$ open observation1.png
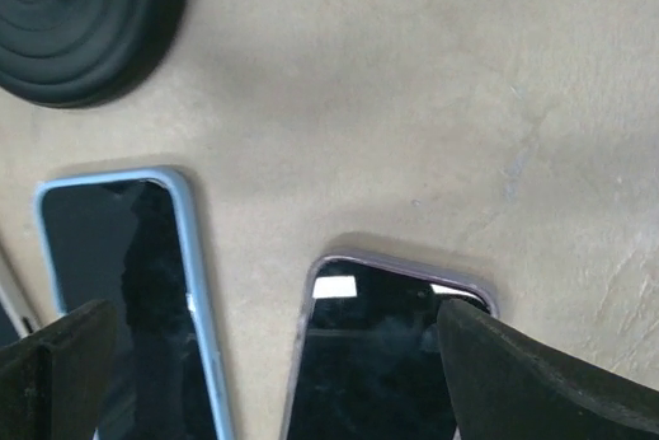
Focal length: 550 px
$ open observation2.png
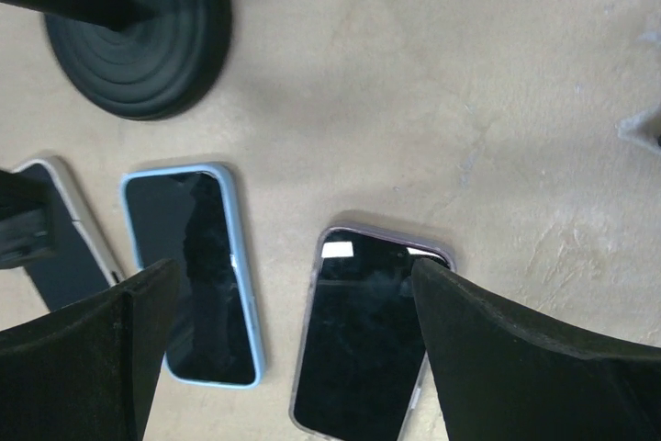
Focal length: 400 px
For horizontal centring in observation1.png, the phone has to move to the right.
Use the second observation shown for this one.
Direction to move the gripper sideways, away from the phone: right.
